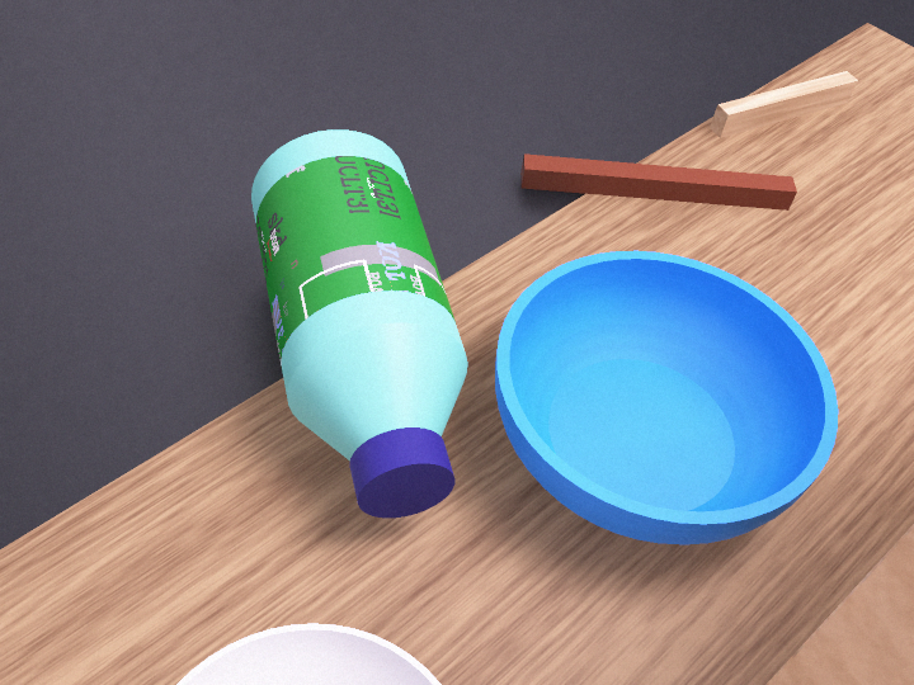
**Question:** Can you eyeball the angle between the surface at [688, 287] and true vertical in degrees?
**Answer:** 8 deg.

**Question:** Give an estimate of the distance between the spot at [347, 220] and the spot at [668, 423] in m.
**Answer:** 0.135 metres.

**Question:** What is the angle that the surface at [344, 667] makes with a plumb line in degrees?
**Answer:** 34 deg.

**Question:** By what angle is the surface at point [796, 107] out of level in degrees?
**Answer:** 90 deg.

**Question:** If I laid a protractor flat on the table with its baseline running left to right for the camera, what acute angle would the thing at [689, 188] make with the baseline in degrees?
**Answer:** 1 deg.

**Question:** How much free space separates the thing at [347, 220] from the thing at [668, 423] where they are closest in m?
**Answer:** 0.009 metres.

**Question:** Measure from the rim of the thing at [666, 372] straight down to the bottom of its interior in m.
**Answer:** 0.035 metres.

